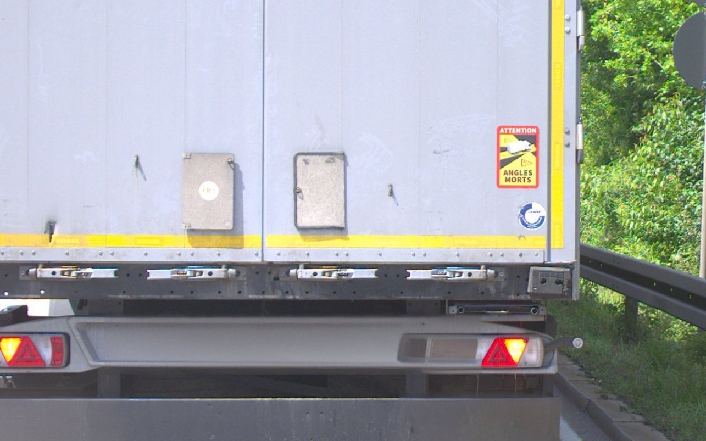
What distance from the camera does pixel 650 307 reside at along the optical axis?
48.9 feet

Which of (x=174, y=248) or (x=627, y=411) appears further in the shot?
(x=627, y=411)

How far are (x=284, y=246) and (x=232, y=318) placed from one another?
4312 mm

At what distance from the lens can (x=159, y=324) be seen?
9.13 meters

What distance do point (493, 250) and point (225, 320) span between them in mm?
3980

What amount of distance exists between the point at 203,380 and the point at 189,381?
0.68 ft

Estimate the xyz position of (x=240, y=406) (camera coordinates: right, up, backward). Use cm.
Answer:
(-52, -85, -866)

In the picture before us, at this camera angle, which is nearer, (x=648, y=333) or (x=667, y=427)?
(x=667, y=427)

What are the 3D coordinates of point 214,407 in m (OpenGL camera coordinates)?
(-0.63, -0.85, -8.62)

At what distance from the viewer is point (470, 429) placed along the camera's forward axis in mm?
7626

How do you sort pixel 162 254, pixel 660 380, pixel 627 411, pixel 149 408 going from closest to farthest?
pixel 162 254 → pixel 149 408 → pixel 627 411 → pixel 660 380

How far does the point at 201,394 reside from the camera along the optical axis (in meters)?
8.57

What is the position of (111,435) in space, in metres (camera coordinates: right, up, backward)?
(-0.97, -0.86, -7.61)

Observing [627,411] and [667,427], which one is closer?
[667,427]

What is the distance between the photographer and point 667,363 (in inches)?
514

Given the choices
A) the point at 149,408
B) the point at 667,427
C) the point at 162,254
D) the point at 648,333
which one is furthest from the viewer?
the point at 648,333

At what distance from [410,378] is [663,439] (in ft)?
7.13

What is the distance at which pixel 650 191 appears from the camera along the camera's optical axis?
2831 cm

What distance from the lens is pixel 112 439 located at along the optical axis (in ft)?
25.0

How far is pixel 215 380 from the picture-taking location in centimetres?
831

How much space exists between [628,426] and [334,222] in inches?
131

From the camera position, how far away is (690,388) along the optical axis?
11.1 meters

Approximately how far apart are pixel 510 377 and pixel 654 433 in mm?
2833
